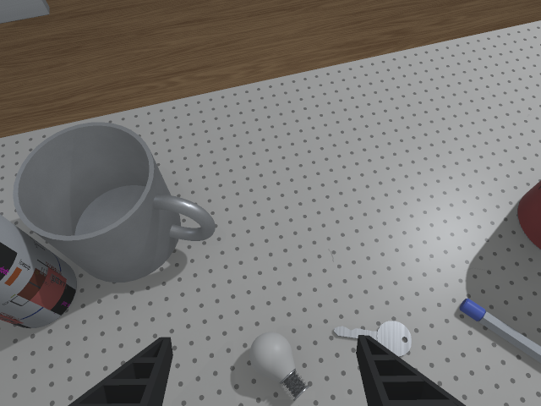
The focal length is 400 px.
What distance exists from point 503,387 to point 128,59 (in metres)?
1.339

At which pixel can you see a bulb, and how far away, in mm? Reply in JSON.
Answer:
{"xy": [276, 361], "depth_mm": 256}

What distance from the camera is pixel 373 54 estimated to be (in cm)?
130.7

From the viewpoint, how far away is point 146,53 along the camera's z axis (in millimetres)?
1315

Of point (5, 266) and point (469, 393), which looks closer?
point (5, 266)

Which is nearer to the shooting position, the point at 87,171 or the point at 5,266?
the point at 5,266

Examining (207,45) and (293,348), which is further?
(207,45)

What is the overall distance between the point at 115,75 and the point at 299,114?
1075 mm

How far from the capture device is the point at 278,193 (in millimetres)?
343

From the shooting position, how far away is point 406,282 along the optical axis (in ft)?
1.005

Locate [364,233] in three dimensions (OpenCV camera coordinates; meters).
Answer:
(0.076, 0.024, 0.326)

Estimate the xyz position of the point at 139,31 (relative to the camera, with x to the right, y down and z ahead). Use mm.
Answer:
(-443, -580, 1364)

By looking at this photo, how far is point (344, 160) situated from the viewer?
0.358 metres

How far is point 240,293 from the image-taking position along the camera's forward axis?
30.3 centimetres

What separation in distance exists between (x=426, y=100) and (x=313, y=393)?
0.935ft

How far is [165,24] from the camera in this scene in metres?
1.379

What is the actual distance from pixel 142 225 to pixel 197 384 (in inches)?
4.53

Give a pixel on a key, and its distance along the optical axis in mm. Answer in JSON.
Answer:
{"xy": [384, 335], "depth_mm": 286}

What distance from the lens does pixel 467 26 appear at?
4.481 feet

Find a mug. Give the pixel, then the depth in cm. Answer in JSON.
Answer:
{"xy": [97, 194], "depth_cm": 33.5}
